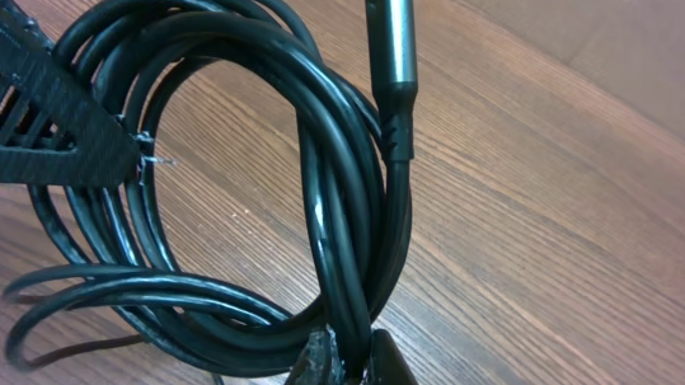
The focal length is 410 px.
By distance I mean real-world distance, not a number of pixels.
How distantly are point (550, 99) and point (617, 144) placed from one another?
0.318ft

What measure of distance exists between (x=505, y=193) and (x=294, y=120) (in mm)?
228

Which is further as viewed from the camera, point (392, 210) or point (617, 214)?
point (617, 214)

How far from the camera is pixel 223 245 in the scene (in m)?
0.336

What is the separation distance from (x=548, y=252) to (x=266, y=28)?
380mm

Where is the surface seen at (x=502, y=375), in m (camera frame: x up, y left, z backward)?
(-0.147, -0.129, -0.322)

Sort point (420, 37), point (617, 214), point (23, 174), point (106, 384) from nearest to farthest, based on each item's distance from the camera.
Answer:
point (23, 174) < point (106, 384) < point (617, 214) < point (420, 37)

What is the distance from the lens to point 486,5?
582mm

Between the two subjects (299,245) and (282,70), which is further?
(299,245)

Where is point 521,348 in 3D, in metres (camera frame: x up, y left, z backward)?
(-0.131, -0.151, -0.336)

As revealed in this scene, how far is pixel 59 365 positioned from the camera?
276 mm

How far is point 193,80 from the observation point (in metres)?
0.418

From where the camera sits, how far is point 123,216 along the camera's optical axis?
5.13 inches

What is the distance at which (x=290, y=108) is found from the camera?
1.388 feet

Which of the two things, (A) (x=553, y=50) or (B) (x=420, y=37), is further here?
(A) (x=553, y=50)

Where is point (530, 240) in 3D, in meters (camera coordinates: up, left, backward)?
(-0.047, -0.185, -0.394)

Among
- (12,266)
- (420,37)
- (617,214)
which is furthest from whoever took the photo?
(420,37)

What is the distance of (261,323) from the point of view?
11.9 centimetres

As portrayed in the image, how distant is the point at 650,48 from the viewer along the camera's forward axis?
494 millimetres

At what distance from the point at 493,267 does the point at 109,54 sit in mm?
343

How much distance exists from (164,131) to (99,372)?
20.3cm

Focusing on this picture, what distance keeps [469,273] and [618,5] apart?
1.295 feet

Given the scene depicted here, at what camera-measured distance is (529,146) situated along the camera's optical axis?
46.0 centimetres
